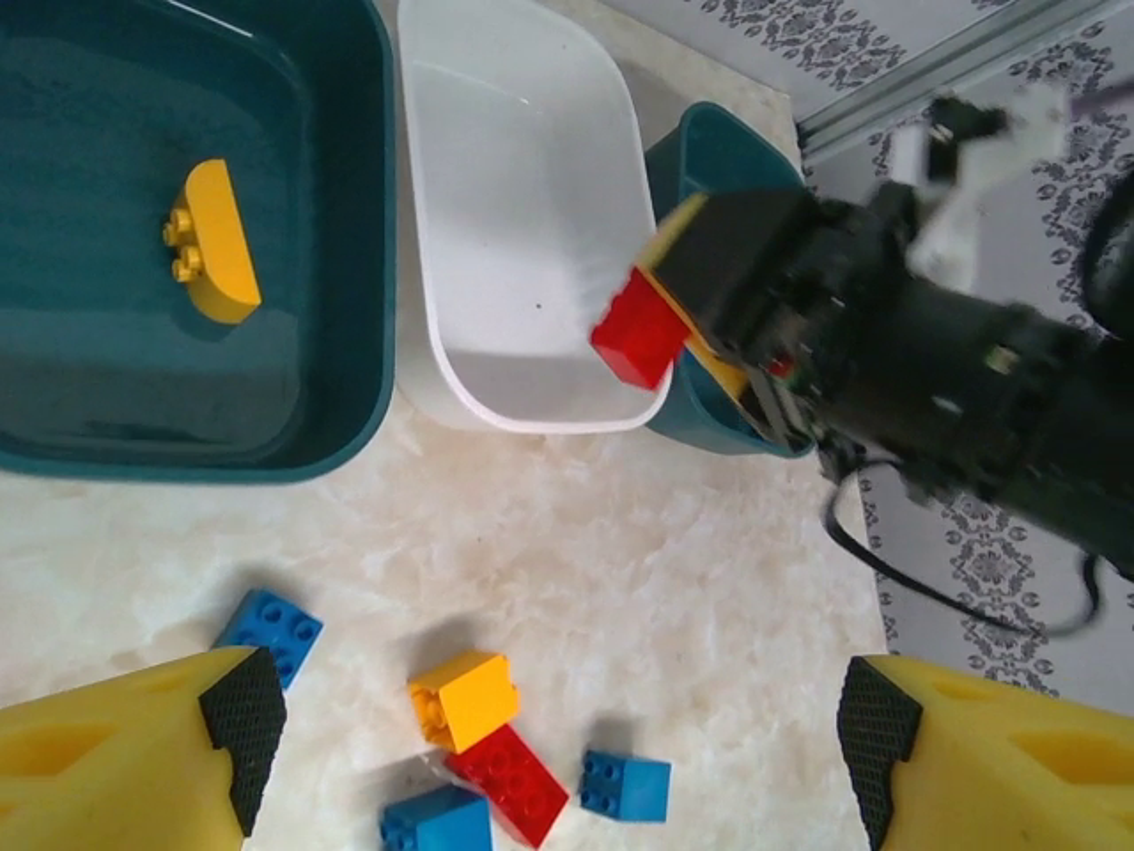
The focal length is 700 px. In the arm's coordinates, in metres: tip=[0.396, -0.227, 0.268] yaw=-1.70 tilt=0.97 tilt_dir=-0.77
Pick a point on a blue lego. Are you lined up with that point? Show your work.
Blue lego: at (270, 621)
Going straight down, the gripper lands at: (146, 641)
Offset right in the image ≈ 0.041 m
Offset up in the image ≈ 0.008 m
Image right, in the arm's axes = (cos(yaw), sin(yaw)) = (cos(-1.70), sin(-1.70)) = (-0.129, -0.992)
Image up, in the arm's axes = (-sin(yaw), cos(yaw)) = (0.992, -0.129)
Move = offset right × image right + offset up × image up = 0.041 × (-0.129, -0.992) + 0.008 × (0.992, -0.129) = (0.003, -0.042) m
New position = tip + move = (0.396, -0.227) + (0.003, -0.042) = (0.399, -0.269) m
Distance to move = √(0.003² + (-0.042)²) = 0.042 m
Lined up (within 0.02 m)? 0.042 ≥ 0.02, so no
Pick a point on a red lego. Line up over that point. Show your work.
Red lego: at (502, 766)
Going straight down, the gripper lands at: (146, 641)
Offset right in the image ≈ 0.162 m
Offset up in the image ≈ -0.060 m
Image right, in the arm's axes = (cos(yaw), sin(yaw)) = (cos(-1.70), sin(-1.70)) = (-0.129, -0.992)
Image up, in the arm's axes = (-sin(yaw), cos(yaw)) = (0.992, -0.129)
Move = offset right × image right + offset up × image up = 0.162 × (-0.129, -0.992) + (-0.060) × (0.992, -0.129) = (-0.080, -0.153) m
New position = tip + move = (0.396, -0.227) + (-0.080, -0.153) = (0.316, -0.380) m
Distance to move = √((-0.080)² + (-0.153)²) = 0.173 m
Lined up before the move (within 0.02 m)? 0.173 ≥ 0.02, so no
